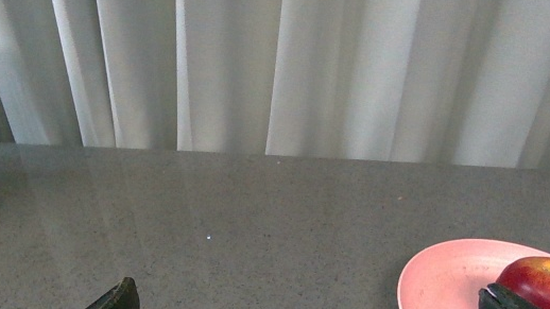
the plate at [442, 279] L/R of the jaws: right
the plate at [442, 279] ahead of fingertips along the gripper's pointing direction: 27.7 cm
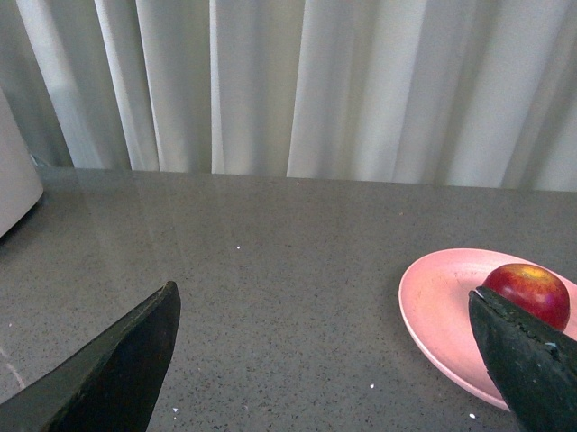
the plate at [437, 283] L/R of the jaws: right
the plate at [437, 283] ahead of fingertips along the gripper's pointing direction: 27.7 cm
